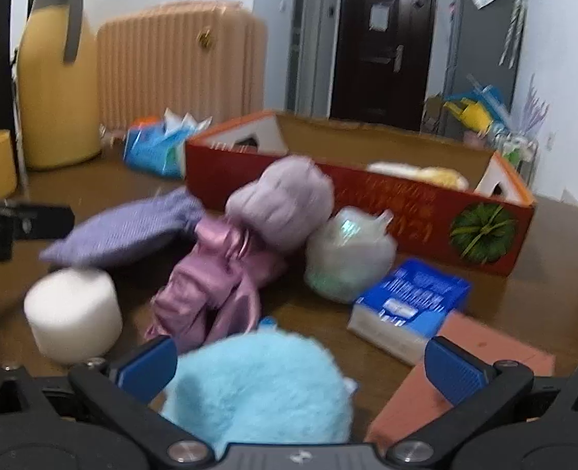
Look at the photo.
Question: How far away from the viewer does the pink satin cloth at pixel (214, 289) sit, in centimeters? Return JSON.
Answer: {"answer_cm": 19.0}

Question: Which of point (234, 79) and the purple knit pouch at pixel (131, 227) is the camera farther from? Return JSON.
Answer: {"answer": "point (234, 79)"}

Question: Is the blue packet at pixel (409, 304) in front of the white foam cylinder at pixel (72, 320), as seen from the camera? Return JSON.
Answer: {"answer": false}

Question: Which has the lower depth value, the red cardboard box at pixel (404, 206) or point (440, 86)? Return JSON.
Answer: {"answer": "red cardboard box at pixel (404, 206)"}

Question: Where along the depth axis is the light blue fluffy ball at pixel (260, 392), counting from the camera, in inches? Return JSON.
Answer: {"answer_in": 5.6}

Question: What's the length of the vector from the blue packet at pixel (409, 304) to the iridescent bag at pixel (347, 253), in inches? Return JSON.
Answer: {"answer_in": 2.0}

